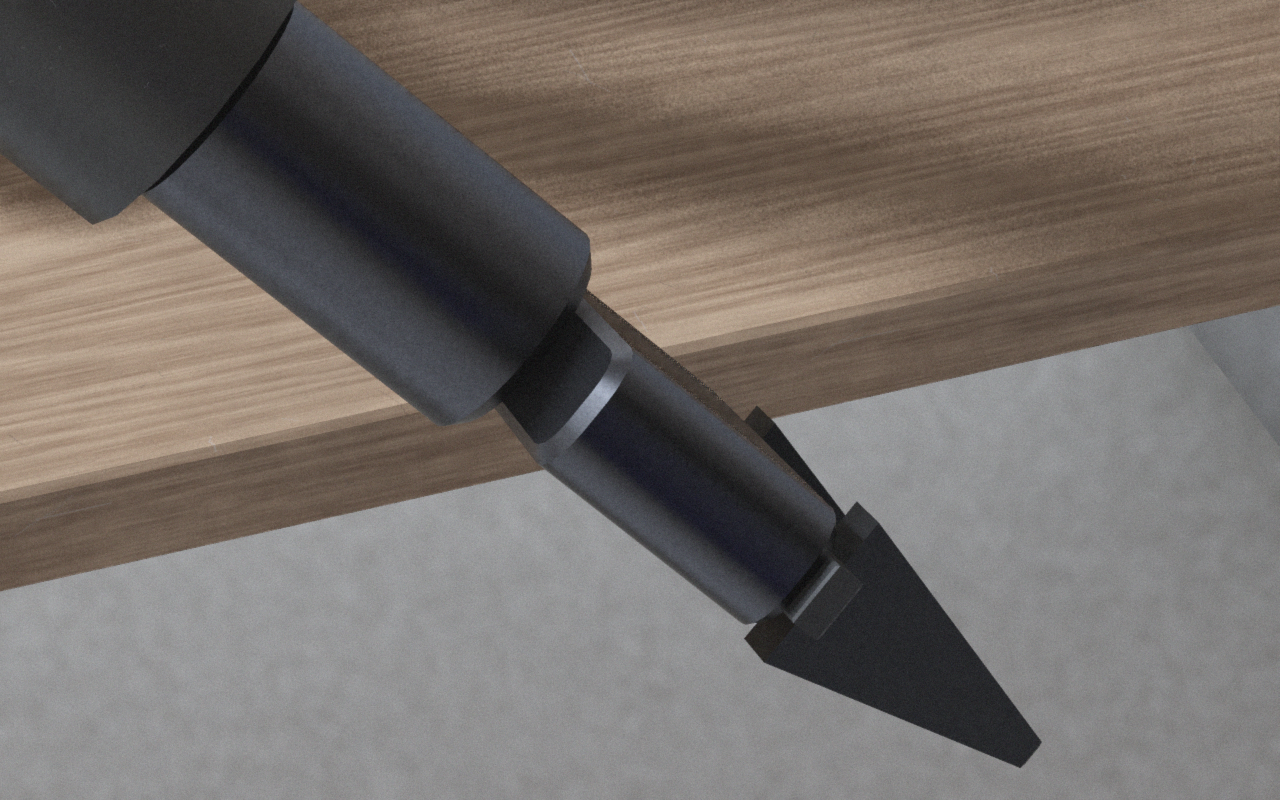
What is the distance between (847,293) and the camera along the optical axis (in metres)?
1.068

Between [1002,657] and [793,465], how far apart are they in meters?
1.411

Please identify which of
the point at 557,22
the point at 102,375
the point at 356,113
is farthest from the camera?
the point at 557,22

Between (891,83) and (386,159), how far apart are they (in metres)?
0.453

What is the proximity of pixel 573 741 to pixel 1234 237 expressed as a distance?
3.566ft

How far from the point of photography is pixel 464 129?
1.133 metres

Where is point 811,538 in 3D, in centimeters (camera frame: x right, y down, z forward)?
(2.8, 2.3, 69.9)

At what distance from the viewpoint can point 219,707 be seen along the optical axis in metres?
2.166

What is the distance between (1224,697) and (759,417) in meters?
1.396

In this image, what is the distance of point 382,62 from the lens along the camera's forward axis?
116.0 centimetres

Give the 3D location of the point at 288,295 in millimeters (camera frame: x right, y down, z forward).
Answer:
(-60, -18, 718)

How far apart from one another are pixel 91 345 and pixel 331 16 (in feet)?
0.531

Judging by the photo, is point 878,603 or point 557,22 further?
point 557,22

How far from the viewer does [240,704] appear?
2168 mm

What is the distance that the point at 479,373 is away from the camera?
0.719 metres

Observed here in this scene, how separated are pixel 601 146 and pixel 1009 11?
12.9 cm

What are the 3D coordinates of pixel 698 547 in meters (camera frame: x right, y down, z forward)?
(0.010, 0.024, 0.696)

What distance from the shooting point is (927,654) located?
2.372 ft

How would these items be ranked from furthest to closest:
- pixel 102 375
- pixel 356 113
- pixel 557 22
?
pixel 557 22, pixel 102 375, pixel 356 113

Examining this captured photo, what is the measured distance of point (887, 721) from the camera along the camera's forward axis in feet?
7.038

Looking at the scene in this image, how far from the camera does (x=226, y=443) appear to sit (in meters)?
1.025

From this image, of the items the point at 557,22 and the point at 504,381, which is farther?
the point at 557,22
